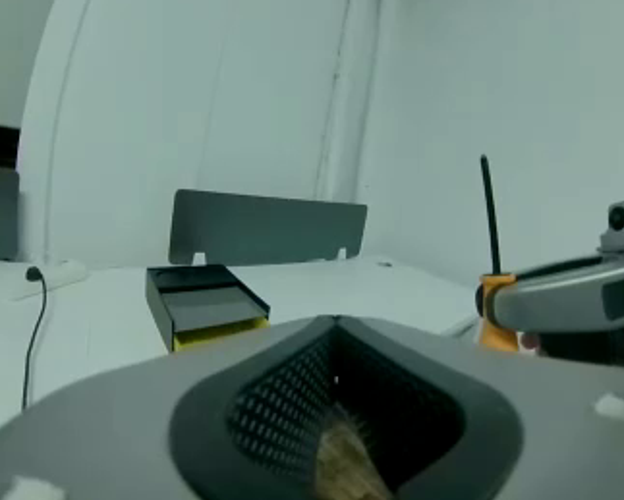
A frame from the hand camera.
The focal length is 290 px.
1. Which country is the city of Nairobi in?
Kenya
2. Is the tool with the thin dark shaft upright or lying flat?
It is upright, with its shaft pointing up.
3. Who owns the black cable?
I can't tell who owns it from the photo.
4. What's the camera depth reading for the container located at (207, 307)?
Close to 60.6 cm.
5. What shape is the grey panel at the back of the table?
A long, flat rectangle
